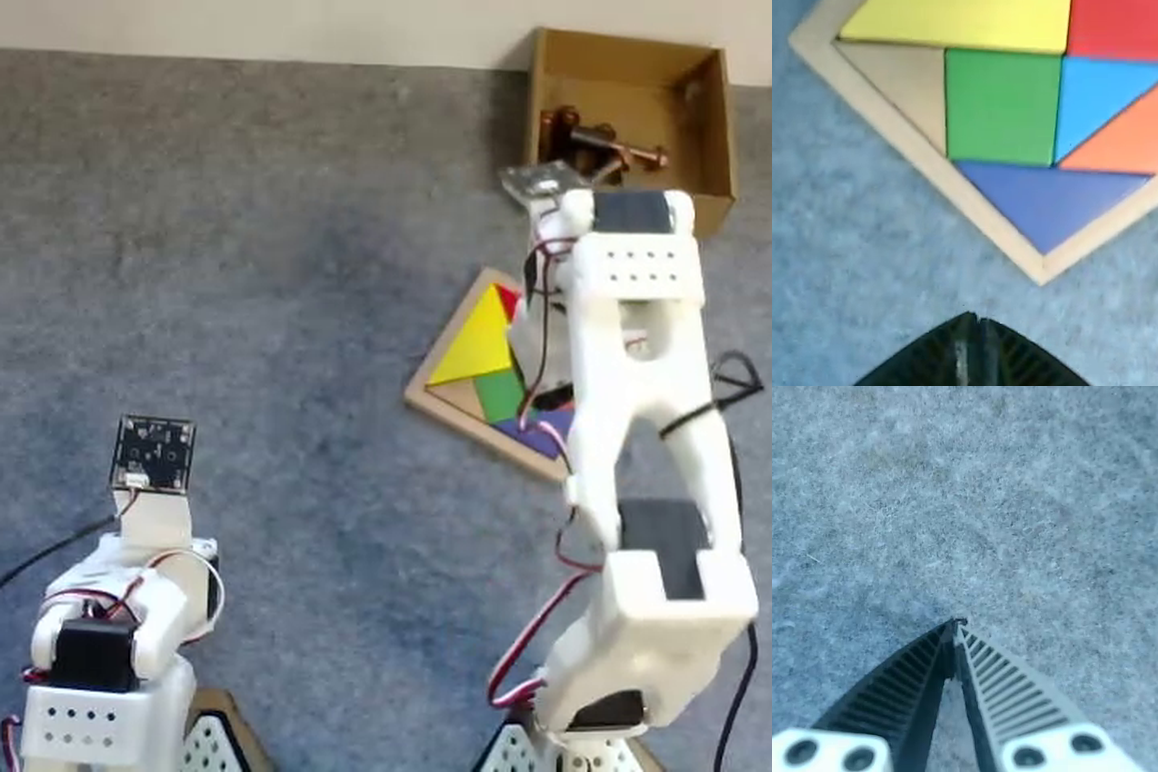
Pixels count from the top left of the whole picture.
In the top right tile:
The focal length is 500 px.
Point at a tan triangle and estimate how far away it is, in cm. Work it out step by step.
Position in the image: (902, 74)
Opposite edges: (888, 100), (940, 49)
Apparent size = √((940 − 888)² + (100 − 49)²) = 73 px
Physical size ≈ 2.4 cm
Depth = focal length × physical size ÷ apparent size = 500 × 2.4 ÷ 73 = 16.4 cm
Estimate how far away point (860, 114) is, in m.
0.17
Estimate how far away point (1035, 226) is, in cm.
18.1
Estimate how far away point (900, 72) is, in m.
0.16
